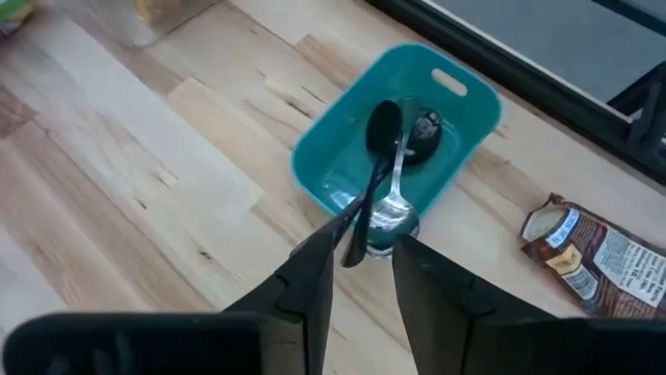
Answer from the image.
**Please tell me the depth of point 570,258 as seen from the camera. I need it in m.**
0.246 meters.

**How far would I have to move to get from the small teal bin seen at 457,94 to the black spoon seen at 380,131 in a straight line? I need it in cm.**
7.1 centimeters.

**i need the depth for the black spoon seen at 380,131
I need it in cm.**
29.0 centimeters.

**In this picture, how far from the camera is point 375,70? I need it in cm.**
26.9 centimeters.

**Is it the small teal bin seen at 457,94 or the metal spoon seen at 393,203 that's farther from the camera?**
The small teal bin.

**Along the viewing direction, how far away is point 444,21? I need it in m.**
0.335 meters.

